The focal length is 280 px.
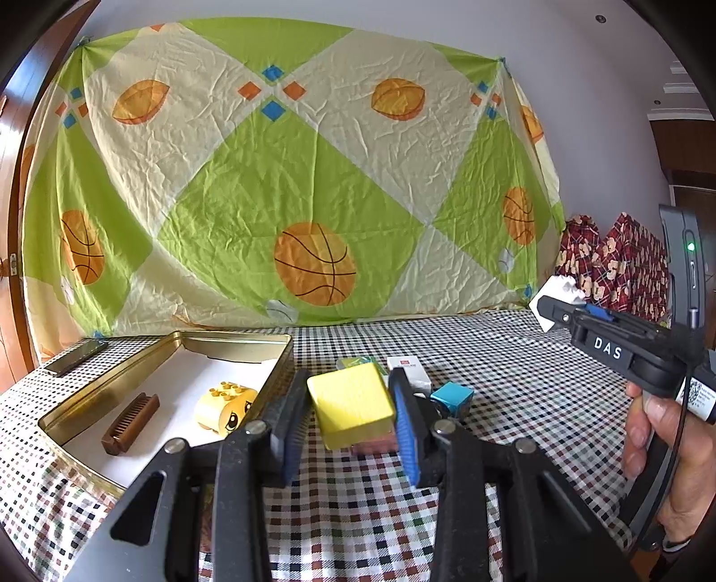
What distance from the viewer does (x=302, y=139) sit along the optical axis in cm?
44.2

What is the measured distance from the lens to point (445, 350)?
1.415ft

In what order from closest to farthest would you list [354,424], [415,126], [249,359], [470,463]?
[470,463]
[354,424]
[249,359]
[415,126]

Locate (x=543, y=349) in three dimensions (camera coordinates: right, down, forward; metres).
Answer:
(0.355, 0.080, 0.409)

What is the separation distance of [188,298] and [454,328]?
539 millimetres

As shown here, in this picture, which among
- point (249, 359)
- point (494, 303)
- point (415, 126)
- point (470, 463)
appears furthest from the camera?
point (494, 303)

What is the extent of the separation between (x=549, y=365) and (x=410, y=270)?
1.095ft

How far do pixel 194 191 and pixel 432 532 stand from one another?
56.4 centimetres

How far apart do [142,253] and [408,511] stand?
1.901ft

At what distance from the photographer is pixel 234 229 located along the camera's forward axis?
17.63 inches

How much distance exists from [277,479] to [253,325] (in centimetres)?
49.7

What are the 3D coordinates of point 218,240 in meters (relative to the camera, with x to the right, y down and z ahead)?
(-0.239, -0.119, 0.444)

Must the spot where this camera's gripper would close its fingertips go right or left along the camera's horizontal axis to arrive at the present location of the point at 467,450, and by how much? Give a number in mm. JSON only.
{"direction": "right", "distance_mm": 32}

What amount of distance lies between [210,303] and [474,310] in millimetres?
597

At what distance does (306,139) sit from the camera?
0.44 m

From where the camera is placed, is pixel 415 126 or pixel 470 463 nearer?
pixel 470 463

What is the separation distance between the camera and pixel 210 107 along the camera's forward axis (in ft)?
1.22

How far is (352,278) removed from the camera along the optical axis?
0.53m

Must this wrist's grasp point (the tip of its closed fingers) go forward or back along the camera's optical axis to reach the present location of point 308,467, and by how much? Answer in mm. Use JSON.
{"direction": "forward", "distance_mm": 61}

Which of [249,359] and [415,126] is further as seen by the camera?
[415,126]

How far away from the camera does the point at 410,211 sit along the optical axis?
1.742ft

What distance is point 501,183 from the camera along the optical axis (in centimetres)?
57.9

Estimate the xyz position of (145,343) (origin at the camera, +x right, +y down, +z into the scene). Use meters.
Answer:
(-0.410, 0.074, 0.432)

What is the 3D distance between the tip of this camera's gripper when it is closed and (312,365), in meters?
0.27

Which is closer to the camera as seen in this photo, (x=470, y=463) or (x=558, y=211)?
(x=470, y=463)

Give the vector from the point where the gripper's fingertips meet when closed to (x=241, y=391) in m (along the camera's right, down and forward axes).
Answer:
(-0.098, 0.043, 0.097)

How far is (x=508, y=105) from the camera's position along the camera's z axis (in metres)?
0.54
